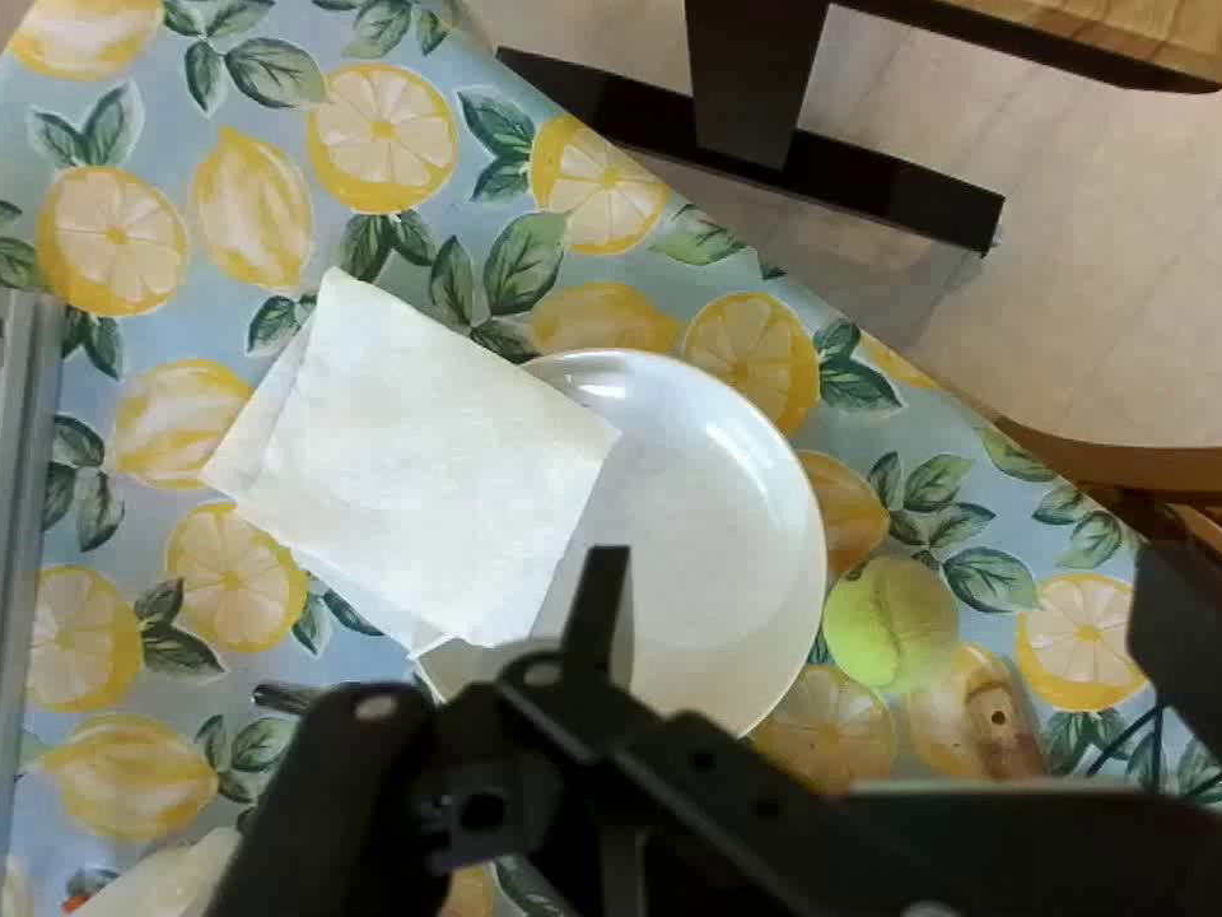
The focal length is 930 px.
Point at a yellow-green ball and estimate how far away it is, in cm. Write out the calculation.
Location: (890, 603)
Endpoints: (834, 657), (951, 594)
Size in the image = sqrt((951 - 834)^2 + (657 - 594)^2) = 133 px
True size ≈ 7.1 cm
Distance from the camera = focal length * true size / size in the image = 930 * 7.1 / 133 = 49.6 cm
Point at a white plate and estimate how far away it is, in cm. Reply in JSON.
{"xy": [703, 494], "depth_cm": 49.4}
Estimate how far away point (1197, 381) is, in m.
1.26
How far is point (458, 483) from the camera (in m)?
0.48
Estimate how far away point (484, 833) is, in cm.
11.5
